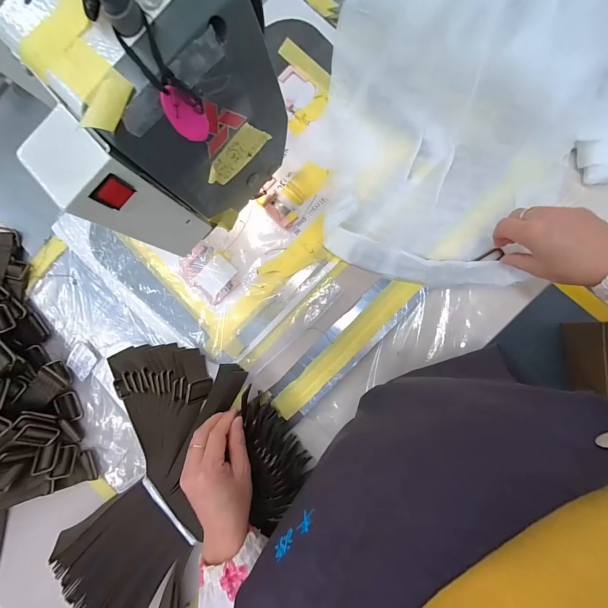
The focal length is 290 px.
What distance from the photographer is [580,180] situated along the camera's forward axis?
0.35 m

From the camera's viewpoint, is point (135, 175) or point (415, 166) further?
point (415, 166)

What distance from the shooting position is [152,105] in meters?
0.16

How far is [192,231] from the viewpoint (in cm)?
26.5

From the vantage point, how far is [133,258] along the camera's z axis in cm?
41.9

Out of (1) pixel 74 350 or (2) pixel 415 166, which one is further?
(1) pixel 74 350

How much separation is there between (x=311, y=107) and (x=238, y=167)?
0.804 feet

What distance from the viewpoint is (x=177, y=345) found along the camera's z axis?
40.4 cm

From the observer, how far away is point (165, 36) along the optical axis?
150 millimetres

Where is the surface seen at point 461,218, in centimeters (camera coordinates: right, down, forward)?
(19.7, -10.7, 36.4)

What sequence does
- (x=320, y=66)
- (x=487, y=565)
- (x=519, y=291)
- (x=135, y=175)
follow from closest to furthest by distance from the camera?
(x=487, y=565)
(x=135, y=175)
(x=519, y=291)
(x=320, y=66)

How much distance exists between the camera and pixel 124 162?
0.564ft

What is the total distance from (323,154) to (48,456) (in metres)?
0.56

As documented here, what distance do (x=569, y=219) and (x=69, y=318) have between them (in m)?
0.62

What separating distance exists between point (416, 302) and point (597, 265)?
0.543 feet

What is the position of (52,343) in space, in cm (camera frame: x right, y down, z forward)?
(-38.1, 6.0, 43.9)

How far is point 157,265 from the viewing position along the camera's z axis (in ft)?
1.37

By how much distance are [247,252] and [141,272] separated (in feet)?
0.52

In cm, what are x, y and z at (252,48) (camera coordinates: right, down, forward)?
(-3.1, -15.4, 17.5)

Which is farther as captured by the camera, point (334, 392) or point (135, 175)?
point (334, 392)

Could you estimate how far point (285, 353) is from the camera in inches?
15.26

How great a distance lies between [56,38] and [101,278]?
0.33 m

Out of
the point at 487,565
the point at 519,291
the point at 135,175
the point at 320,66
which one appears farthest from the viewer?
the point at 320,66
